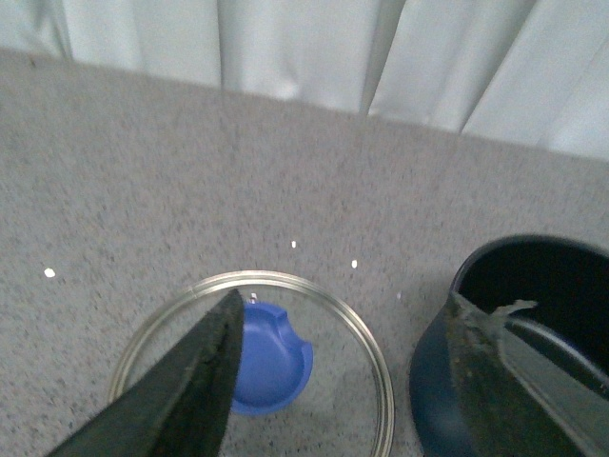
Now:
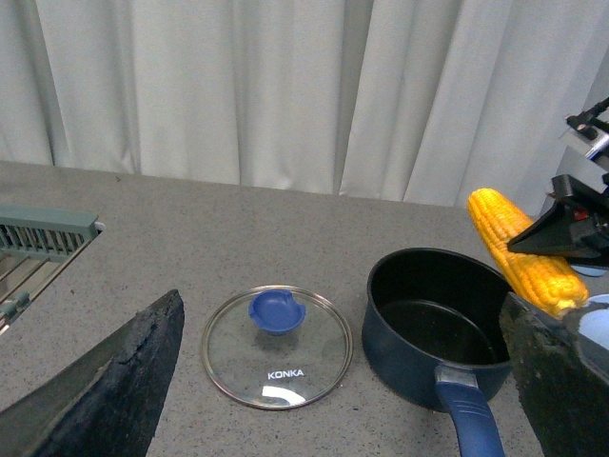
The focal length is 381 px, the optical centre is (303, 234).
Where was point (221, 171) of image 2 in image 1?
[191, 63]
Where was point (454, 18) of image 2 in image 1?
out of view
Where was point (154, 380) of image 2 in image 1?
on the gripper
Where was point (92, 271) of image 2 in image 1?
out of view
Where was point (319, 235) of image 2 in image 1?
[337, 179]
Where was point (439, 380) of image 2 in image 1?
out of view
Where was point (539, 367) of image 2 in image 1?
on the gripper
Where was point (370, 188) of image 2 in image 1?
[417, 109]
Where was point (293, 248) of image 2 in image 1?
[295, 200]
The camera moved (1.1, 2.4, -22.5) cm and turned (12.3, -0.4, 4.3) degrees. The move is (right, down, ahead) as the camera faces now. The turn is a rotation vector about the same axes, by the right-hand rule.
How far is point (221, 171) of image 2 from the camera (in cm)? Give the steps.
Match in image 1: (191, 63)
Lens distortion: small
Without the rotation = (191, 63) rotated by (-12.3, 0.4, -4.3) degrees = (192, 162)
Parallax in x = 192 - 221 = -29 px
Pixels from centre = 192 - 303 = -111 px
Depth = (focal length * move right - pixels from centre * move ahead) / parallax = (381 * 1.1 - (-111) * (-22.5)) / (-29) = (419.1 - 2497.5) / (-29) = -2078.4 / (-29) = 71.7 cm
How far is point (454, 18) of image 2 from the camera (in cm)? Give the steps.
Match in image 1: out of view, so can't triangulate
Estimated depth ≈ 56.5 cm
